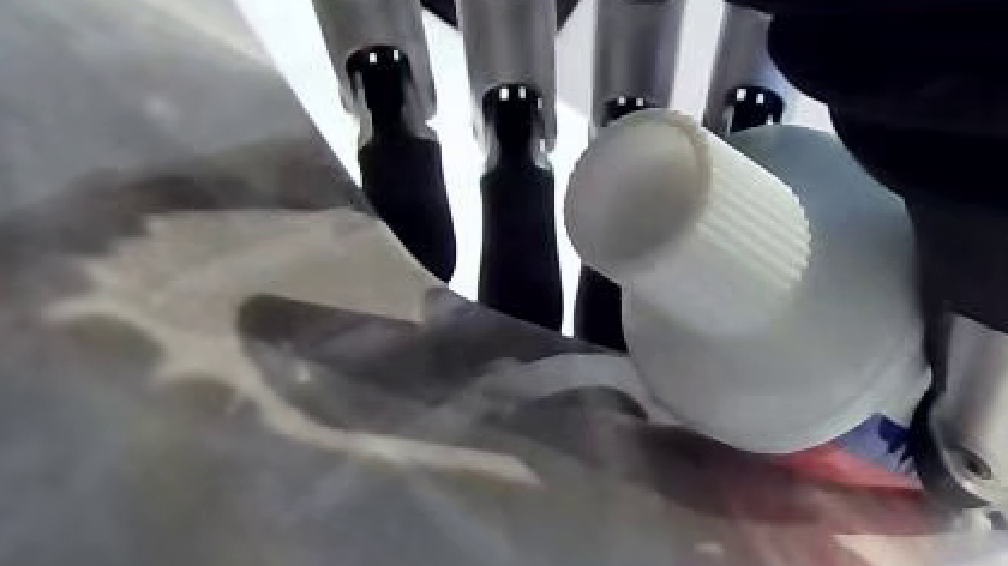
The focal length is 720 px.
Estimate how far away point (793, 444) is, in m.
0.106
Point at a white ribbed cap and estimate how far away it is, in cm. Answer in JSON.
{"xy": [711, 255], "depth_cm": 9.0}
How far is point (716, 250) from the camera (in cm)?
8.9
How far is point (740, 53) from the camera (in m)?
0.146
